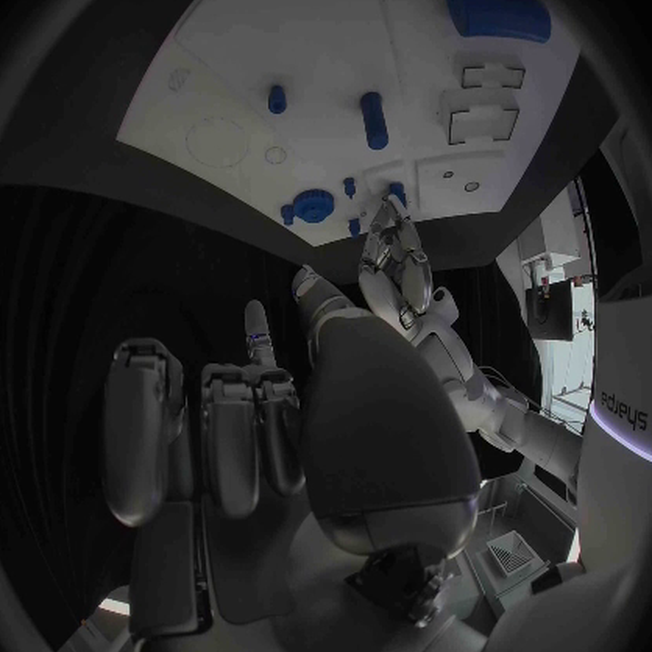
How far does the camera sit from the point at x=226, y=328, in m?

0.744 m.

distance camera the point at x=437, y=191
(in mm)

260 mm.

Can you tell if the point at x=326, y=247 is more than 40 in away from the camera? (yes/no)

No.

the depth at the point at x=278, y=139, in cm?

17.7 cm.

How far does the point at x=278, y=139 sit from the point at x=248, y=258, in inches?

27.3 in.

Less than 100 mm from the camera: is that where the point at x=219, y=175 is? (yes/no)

No.

